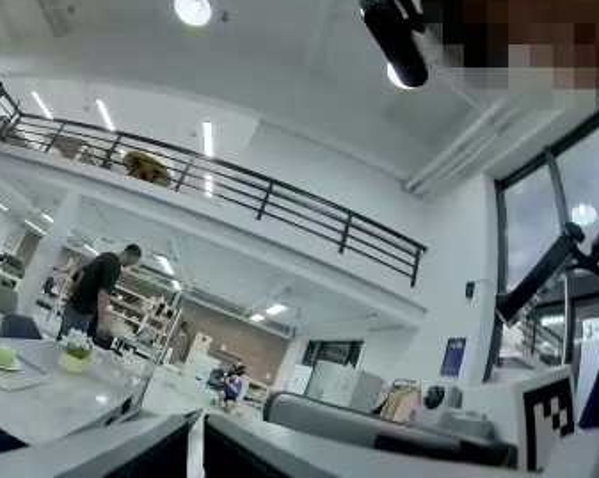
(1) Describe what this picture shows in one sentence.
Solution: A tilted view of a bright, high-ceilinged workspace with a railed upper level, a person standing near a pale table with a potted plant, and shelves and equipment in the background.
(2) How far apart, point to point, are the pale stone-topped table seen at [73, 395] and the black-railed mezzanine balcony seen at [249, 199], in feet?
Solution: 11.9
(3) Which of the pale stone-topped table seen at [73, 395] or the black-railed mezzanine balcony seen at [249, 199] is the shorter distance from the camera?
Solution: pale stone-topped table
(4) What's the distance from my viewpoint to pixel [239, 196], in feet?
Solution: 13.2
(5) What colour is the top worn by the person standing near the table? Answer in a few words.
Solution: Black
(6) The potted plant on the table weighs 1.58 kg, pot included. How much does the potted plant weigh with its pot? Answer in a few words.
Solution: 1.58 kg
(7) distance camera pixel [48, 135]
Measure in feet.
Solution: 11.5
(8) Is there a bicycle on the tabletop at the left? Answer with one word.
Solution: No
